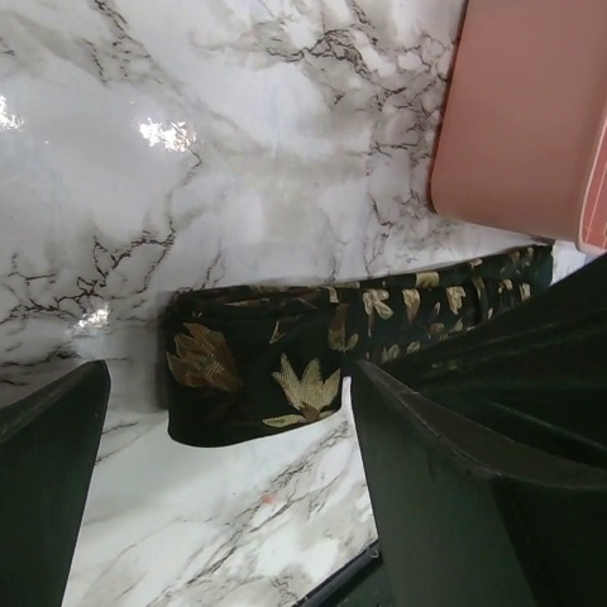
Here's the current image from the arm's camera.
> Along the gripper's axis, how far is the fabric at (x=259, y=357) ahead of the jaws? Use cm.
about 1.0 cm
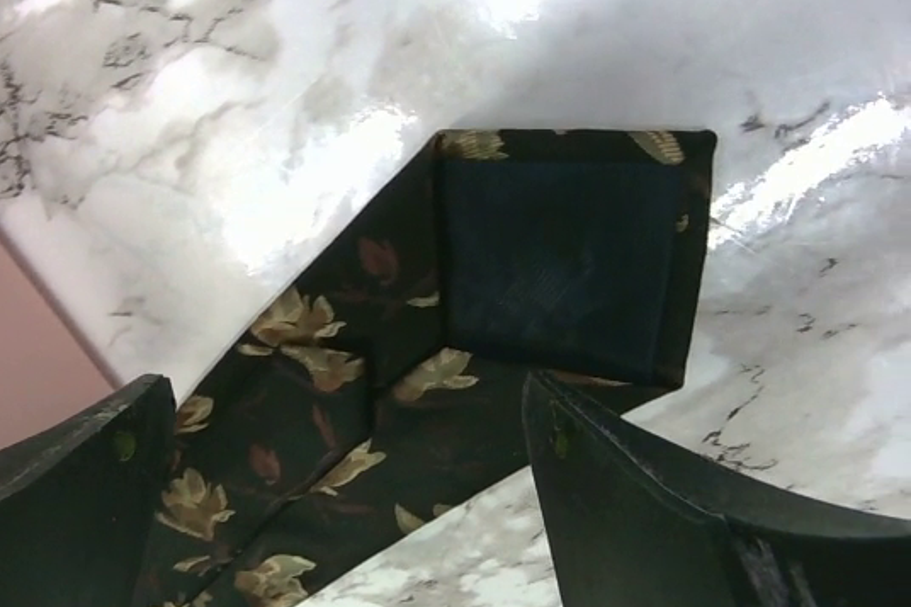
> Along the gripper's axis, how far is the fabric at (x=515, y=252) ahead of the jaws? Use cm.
about 2.9 cm
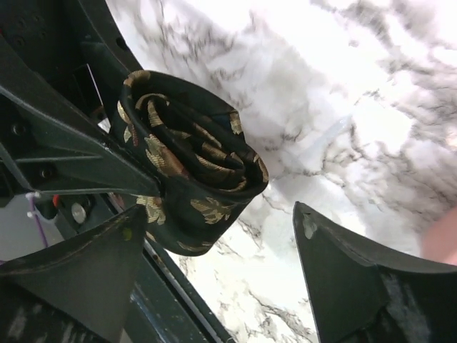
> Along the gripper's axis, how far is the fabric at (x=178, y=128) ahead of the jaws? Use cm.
about 3.4 cm
